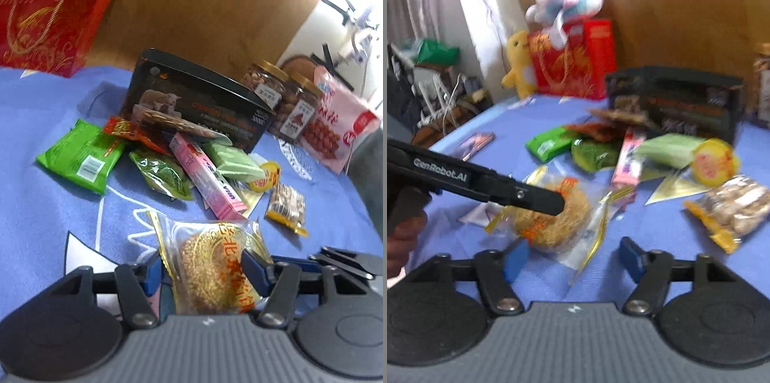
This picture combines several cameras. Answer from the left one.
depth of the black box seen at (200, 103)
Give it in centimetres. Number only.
26.5

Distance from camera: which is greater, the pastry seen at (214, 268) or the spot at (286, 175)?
spot at (286, 175)

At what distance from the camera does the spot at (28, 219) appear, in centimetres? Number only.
12.7

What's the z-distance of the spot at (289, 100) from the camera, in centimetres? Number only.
44.0

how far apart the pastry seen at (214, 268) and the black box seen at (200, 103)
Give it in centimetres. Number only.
20.9

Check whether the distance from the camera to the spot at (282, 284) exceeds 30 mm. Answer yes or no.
yes

